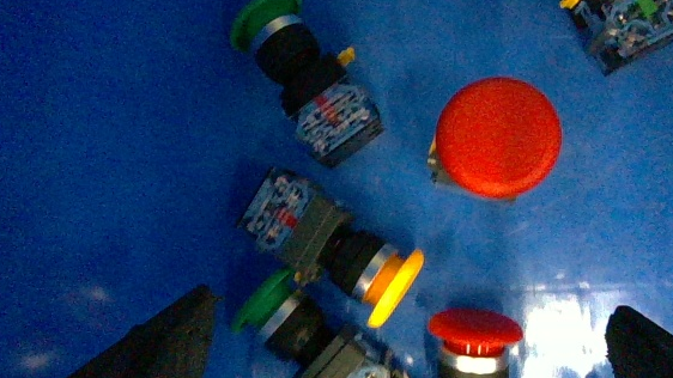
Input: Which would survive longer if the image were gradually cropped from the left: the yellow-capped button @ (x=395, y=287) or the red cap @ (x=497, y=139)?
Output: The red cap
Input: In the camera image, is it false that the red cap @ (x=497, y=139) isn't on the yellow-capped button @ (x=395, y=287)'s right?
Output: Yes
